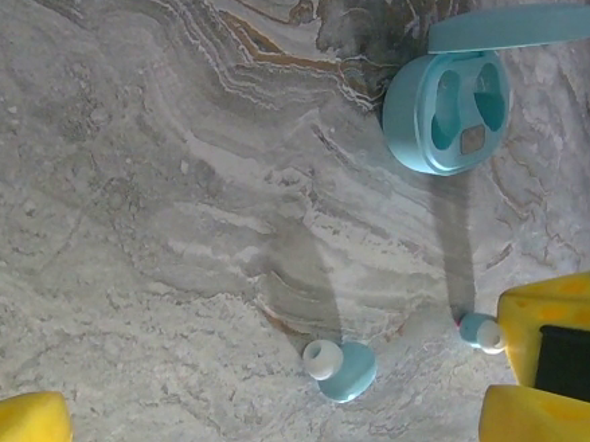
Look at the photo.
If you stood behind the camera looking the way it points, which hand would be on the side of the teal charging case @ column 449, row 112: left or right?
right

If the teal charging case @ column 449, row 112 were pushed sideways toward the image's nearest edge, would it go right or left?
right

